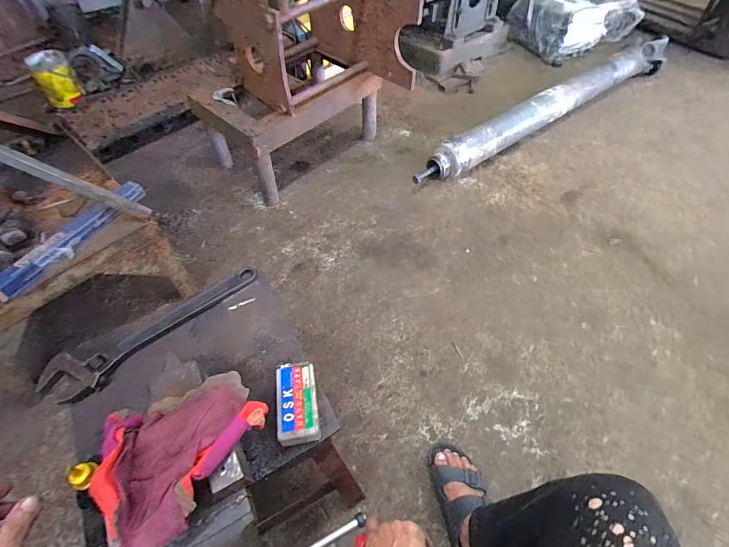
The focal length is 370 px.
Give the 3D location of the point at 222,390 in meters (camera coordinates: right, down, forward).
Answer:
(-0.163, 0.134, 0.431)

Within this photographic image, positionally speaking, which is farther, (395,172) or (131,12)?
(131,12)

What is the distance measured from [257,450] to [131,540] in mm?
213

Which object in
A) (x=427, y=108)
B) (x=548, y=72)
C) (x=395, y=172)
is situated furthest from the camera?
(x=548, y=72)

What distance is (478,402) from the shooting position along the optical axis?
938mm

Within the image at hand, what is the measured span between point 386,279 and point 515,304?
15.29 inches

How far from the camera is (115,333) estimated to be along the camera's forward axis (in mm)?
616

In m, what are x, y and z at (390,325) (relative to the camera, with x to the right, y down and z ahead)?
(0.075, 0.149, 1.069)

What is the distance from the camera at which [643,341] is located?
3.396 ft

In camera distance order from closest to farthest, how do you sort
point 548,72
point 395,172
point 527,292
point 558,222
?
point 527,292
point 558,222
point 395,172
point 548,72

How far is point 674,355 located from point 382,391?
2.602 ft

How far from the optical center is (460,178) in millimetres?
1461

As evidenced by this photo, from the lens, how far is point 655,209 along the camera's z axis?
132.3cm

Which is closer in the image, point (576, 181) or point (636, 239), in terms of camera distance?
point (636, 239)

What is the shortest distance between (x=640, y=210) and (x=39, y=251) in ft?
5.63

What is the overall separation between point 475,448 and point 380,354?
12.59 inches

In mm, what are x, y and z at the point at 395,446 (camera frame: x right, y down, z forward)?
(73, 403, 874)

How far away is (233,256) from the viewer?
117.9 cm

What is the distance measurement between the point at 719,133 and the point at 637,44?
1.883 feet

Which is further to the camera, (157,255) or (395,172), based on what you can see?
(395,172)

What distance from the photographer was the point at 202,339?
25.94 inches

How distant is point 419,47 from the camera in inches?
71.95

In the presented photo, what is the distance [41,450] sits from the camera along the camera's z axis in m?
0.85
